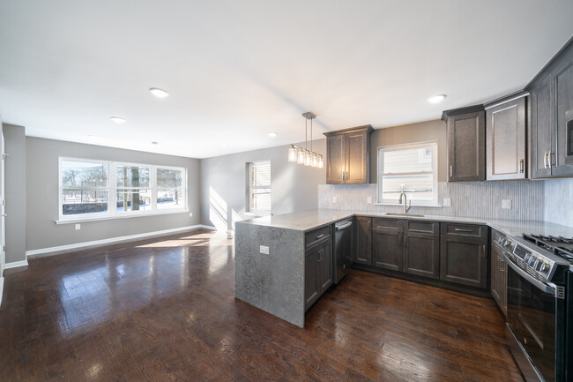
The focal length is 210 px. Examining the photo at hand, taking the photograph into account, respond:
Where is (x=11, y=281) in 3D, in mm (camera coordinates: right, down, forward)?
(-3991, 1320, 3033)

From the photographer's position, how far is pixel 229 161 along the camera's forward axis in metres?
6.36

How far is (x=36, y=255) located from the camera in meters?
4.18

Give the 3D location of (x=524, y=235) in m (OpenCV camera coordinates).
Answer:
(2.00, 0.38, 1.75)

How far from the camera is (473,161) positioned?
279cm

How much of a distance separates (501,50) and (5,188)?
679 cm

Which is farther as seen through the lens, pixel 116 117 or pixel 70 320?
pixel 116 117

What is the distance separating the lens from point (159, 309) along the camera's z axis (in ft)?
7.72

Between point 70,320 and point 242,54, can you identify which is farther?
point 70,320

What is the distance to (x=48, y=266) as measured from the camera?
3609 millimetres

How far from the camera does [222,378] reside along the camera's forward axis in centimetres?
147

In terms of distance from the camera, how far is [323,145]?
443 centimetres

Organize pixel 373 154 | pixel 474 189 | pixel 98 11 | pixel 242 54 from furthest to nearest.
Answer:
pixel 373 154 → pixel 474 189 → pixel 242 54 → pixel 98 11

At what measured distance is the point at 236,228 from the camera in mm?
2506

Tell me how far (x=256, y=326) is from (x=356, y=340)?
939mm

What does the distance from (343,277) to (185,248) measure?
3.55 meters

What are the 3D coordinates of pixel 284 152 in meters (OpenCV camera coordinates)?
(-0.05, -0.96, 5.15)

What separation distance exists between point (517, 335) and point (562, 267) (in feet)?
2.62

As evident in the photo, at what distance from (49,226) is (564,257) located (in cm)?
740

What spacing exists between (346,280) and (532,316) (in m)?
1.95

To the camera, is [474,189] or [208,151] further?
[208,151]

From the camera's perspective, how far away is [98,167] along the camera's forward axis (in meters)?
5.15

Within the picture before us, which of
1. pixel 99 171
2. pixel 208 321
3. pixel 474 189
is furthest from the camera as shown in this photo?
pixel 99 171
